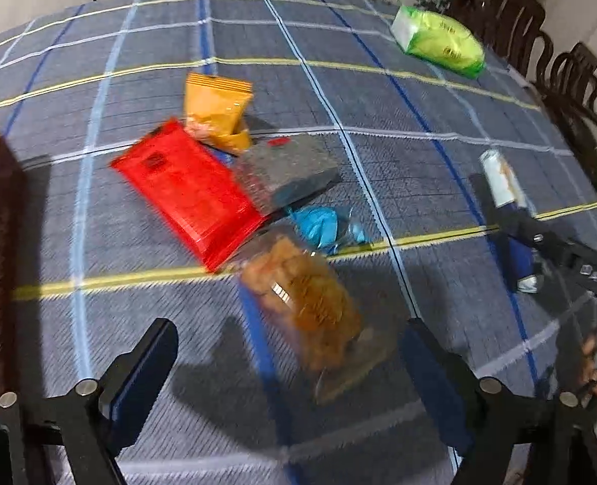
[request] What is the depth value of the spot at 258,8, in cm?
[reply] approx. 35.4 centimeters
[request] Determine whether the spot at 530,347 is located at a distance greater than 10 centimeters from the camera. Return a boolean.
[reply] true
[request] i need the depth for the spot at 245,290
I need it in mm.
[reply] approx. 177 millimeters
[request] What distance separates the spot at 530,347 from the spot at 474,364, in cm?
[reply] approx. 7.4 centimeters
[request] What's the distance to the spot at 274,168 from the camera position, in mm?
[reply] approx. 176 millimeters
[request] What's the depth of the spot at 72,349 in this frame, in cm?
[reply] approx. 13.7 centimeters
